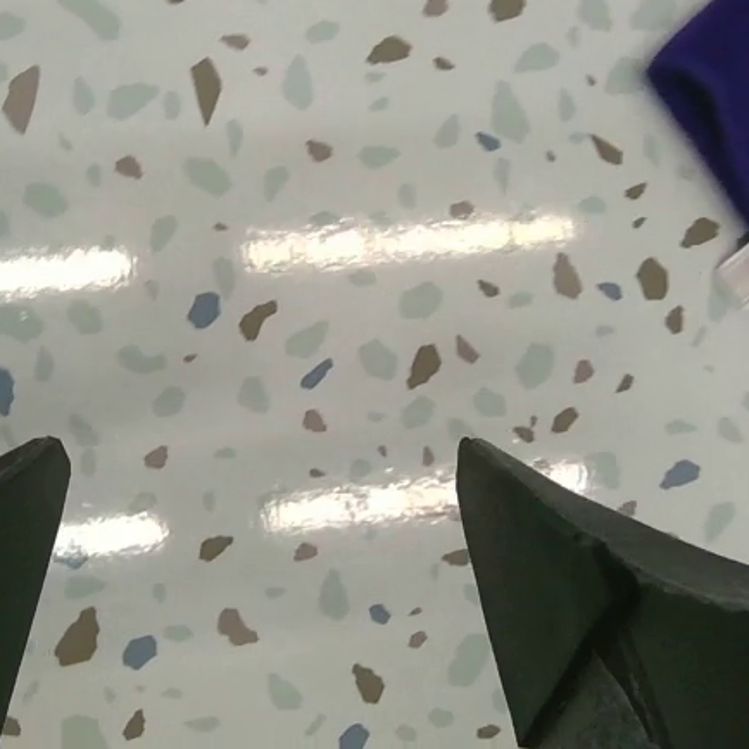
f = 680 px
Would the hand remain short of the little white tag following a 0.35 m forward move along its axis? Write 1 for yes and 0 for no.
0
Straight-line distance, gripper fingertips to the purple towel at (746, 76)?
0.289 m
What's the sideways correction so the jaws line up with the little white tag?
0.212 m to the right
